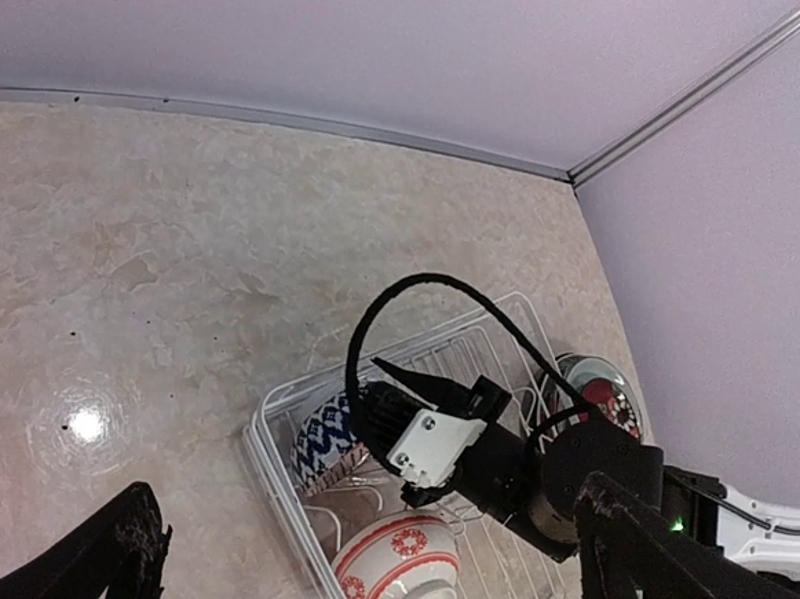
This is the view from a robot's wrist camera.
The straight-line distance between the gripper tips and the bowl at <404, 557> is 259 mm.
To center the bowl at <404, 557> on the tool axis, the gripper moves 30 mm to the right and 228 mm down.
